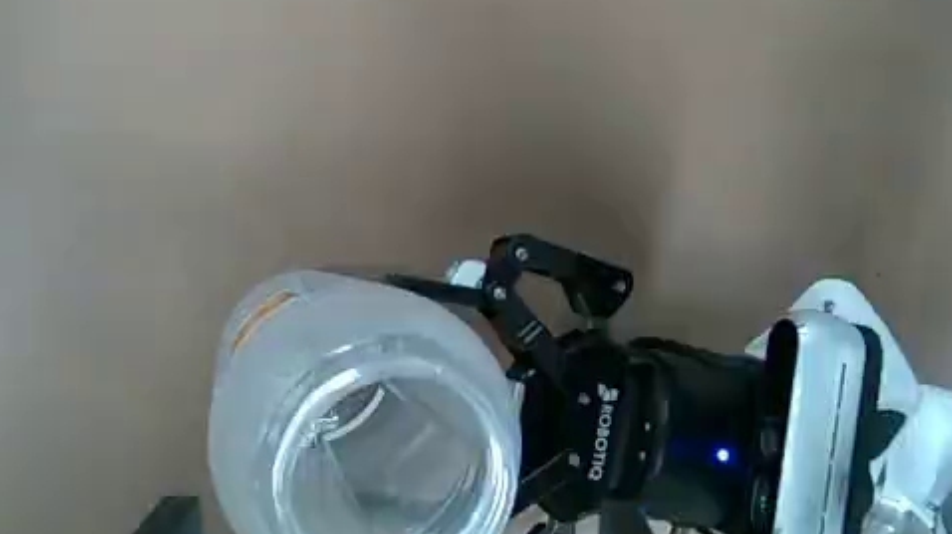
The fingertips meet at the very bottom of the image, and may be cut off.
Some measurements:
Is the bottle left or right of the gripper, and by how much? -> For the fingers to line up with the bottle, the hand should shift 0.020 metres to the left.
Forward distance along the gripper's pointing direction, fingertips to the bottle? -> The gripper's remaining advance to be level with the bottle is 0.096 metres.
